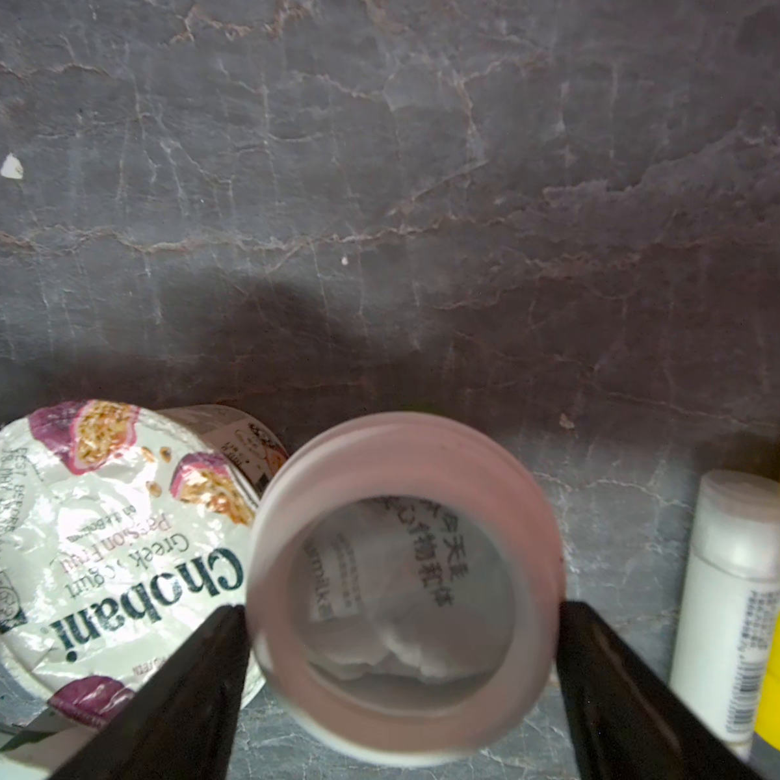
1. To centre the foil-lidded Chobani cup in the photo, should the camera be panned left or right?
Left.
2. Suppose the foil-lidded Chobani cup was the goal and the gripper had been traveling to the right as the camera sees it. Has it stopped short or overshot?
Overshot.
